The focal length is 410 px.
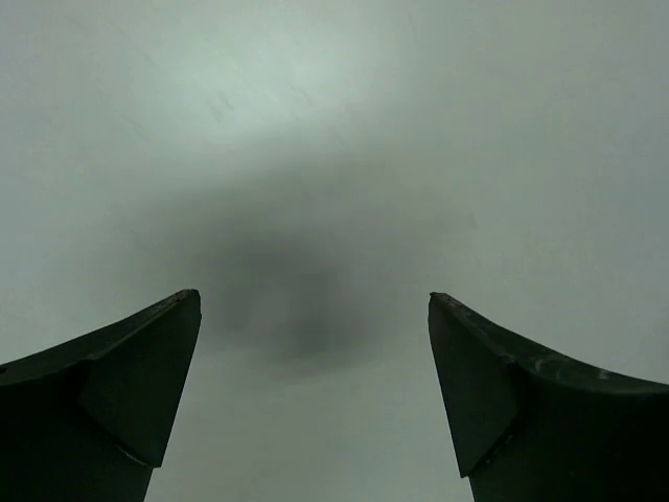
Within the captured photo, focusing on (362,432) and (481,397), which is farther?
(362,432)

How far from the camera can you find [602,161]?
26.3cm

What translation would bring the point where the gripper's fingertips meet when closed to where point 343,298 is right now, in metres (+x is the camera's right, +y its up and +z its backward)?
(0.016, -0.011, -0.117)

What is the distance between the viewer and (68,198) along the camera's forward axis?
22.7 cm

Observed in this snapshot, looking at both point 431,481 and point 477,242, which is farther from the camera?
point 431,481

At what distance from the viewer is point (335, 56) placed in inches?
8.82

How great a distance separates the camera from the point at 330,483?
1.013ft

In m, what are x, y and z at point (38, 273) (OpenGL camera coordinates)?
(-0.168, -0.011, -0.236)

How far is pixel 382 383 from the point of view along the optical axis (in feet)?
0.948

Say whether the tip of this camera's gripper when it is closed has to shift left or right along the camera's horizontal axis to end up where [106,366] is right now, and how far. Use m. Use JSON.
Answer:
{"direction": "left", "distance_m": 0.043}

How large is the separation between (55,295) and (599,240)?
0.352 meters

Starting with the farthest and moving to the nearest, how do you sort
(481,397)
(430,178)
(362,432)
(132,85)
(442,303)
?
(362,432)
(430,178)
(132,85)
(442,303)
(481,397)

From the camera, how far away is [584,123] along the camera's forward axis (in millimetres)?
254

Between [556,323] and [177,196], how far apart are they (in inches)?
10.71

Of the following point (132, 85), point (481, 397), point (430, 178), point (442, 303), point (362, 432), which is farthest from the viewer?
point (362, 432)

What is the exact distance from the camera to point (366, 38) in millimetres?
224

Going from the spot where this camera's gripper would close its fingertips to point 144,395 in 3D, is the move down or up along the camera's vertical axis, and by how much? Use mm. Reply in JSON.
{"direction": "down", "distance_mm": 21}

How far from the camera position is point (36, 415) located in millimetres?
69

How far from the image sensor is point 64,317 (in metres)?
0.246

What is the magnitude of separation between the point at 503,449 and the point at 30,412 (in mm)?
90

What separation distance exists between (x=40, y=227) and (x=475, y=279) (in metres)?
0.267

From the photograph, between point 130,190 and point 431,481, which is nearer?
point 130,190

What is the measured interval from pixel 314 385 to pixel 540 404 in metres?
0.226

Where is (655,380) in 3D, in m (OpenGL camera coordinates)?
(0.261, -0.099, -0.321)

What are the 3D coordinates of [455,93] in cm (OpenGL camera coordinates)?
(7.5, 9.4, -23.8)

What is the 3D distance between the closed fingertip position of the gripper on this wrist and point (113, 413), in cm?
7.4

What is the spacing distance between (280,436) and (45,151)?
0.759 ft
